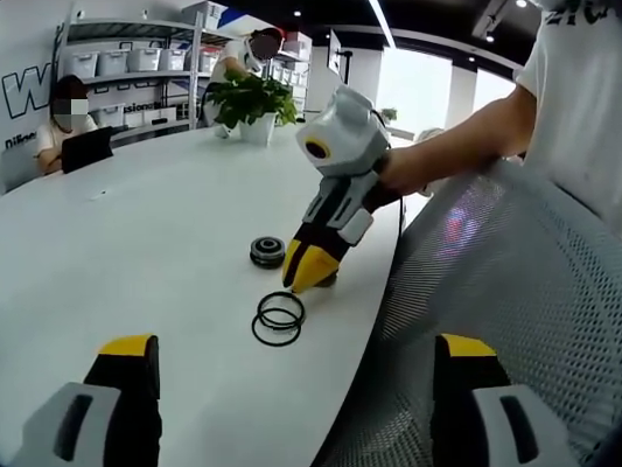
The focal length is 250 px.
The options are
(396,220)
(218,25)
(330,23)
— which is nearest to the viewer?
(396,220)

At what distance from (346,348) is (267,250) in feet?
0.463

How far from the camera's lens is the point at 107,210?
347 mm

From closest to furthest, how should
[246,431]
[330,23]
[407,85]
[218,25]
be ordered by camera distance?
[246,431]
[218,25]
[330,23]
[407,85]

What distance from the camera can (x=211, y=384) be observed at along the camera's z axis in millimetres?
152

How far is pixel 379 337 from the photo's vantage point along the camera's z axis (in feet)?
0.767

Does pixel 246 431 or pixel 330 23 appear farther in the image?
pixel 330 23

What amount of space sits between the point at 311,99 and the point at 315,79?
524 millimetres

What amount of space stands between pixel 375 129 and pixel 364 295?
6.86 inches

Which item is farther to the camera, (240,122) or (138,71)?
(138,71)

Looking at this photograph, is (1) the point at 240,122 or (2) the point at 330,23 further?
(2) the point at 330,23

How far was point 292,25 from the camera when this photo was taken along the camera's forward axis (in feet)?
12.005

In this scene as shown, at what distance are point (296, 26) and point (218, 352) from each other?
5601 millimetres

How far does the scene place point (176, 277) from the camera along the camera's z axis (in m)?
0.246

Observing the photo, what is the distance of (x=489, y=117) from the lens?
0.792 ft

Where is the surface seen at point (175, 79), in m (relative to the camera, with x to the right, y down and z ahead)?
(-1.633, -1.852, 2.226)

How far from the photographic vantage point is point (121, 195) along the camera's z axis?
40.9 cm

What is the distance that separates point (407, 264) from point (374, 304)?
0.341 feet

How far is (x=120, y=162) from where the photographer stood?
614 millimetres

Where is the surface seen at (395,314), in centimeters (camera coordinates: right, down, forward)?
(9.7, 9.4, 26.3)

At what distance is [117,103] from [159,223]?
2704 mm

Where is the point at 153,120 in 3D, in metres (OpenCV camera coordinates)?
(-1.645, -1.171, 1.998)

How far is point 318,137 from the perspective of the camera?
21.4 centimetres
